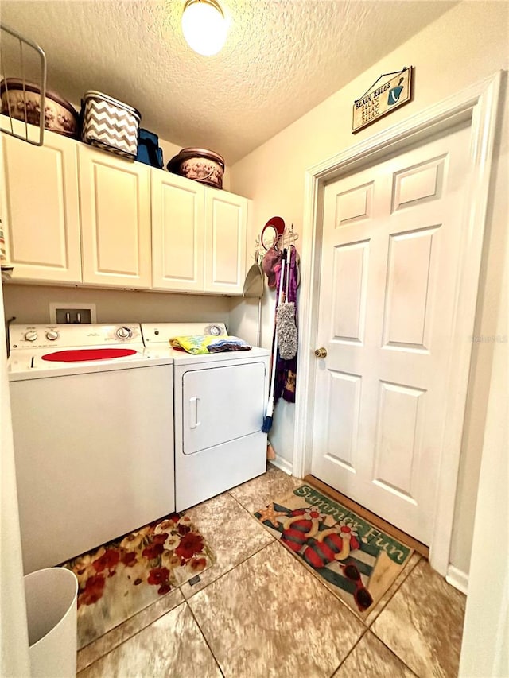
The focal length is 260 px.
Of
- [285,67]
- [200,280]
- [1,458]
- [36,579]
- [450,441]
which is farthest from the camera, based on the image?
[200,280]

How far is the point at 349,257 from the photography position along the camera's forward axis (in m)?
1.62

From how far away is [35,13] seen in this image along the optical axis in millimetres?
1133

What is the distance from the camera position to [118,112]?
1428 mm

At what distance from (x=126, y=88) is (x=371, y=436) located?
2516 millimetres

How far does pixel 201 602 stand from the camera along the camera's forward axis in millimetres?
1079

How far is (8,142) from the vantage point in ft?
4.08

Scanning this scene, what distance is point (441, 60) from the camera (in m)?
1.14

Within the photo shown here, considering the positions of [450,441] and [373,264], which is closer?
[450,441]

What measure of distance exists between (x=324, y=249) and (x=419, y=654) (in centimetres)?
193

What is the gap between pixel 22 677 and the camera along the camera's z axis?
1.87 ft

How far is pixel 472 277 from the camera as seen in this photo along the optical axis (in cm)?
106

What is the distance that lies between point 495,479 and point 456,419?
61 centimetres

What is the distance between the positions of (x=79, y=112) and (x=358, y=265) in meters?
1.90

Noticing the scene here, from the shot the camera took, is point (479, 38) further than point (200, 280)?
No

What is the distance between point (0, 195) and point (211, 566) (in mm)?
2039

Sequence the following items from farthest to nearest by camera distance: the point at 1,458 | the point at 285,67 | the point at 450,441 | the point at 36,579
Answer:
the point at 285,67, the point at 450,441, the point at 36,579, the point at 1,458

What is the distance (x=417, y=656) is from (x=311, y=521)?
0.65 metres

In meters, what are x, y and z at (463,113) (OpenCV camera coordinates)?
(0.88, -0.95, 1.09)

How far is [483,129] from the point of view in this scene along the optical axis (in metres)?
1.02

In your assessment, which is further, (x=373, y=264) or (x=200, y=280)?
(x=200, y=280)

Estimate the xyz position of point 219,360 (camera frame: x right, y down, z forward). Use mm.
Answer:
(-217, 134, 1630)

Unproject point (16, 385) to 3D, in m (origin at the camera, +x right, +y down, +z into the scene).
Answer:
(-0.99, 0.19, 1.08)
